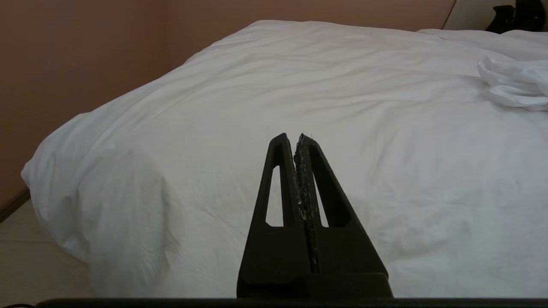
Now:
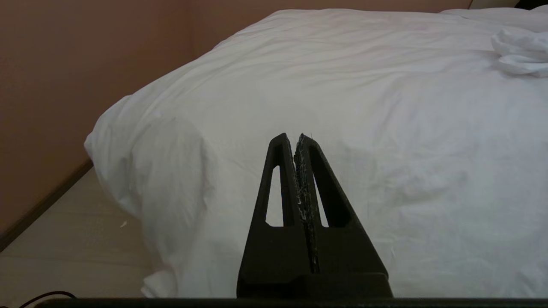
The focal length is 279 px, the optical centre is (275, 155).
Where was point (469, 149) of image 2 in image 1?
[471, 196]
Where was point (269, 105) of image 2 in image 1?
[246, 139]
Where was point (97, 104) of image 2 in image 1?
[56, 113]
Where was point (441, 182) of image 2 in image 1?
[441, 234]
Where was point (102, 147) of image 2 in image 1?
[43, 180]
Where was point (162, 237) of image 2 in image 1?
[114, 292]
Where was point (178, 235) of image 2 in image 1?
[133, 293]
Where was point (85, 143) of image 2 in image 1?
[23, 173]
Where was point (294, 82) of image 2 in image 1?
[275, 111]
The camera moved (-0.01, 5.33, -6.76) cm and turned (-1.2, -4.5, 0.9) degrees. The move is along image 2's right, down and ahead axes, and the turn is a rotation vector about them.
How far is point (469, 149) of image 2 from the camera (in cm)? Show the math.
In image 1: (471, 196)
Lens distortion: small
With the camera's turn undone = (471, 196) rotated by (1.2, 4.5, -0.9) degrees = (506, 189)
Disparity in y = 189 - 149 = 40 px
Pixels from centre = 189 - 155 = 34 px
Depth = (focal length × move down - pixels from centre × move ahead) / disparity = (279 × 5.33 - 34 × (-6.76)) / 40 = (1487.07 - (-229.84)) / 40 = 1716.91 / 40 = 42.9 cm
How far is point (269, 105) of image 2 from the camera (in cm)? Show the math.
In image 1: (246, 139)
Lens distortion: small
With the camera's turn undone = (246, 139) rotated by (1.2, 4.5, -0.9) degrees = (268, 134)
Disparity in y = 134 - 105 = 29 px
Pixels from centre = 134 - 155 = -21 px
Depth = (focal length × move down - pixels from centre × move ahead) / disparity = (279 × 5.33 - (-21) × (-6.76)) / 29 = (1487.07 - 141.96) / 29 = 1345.11 / 29 = 46.4 cm
